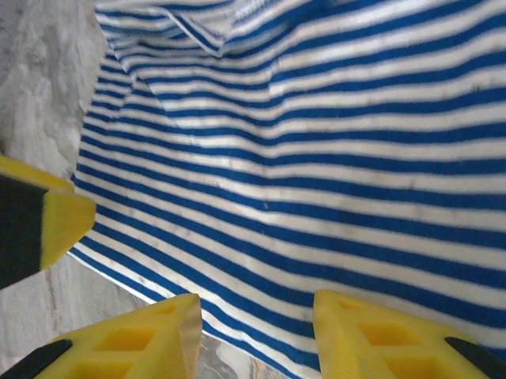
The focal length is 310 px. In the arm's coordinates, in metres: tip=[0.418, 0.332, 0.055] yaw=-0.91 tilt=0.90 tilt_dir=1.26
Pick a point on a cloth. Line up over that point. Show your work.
Cloth: pixel (281, 150)
Going straight down, the gripper lands at: (291, 300)
Error right in the picture ≈ -0.001 m
Error up in the picture ≈ 0.058 m
Picture right, in the arm's axes = (cos(yaw), sin(yaw)) = (cos(-0.91), sin(-0.91)) = (0.614, -0.790)
Picture up, in the arm's axes = (-sin(yaw), cos(yaw)) = (0.790, 0.614)
Move = error right × picture right + error up × picture up = -0.001 × (0.614, -0.790) + 0.058 × (0.790, 0.614) = (0.045, 0.036) m
New position = tip + move = (0.418, 0.332) + (0.045, 0.036) = (0.463, 0.368) m
Distance to move = √(0.045² + 0.036²) = 0.058 m
Lined up before moving (within 0.02 m)? 0.058 ≥ 0.02, so no
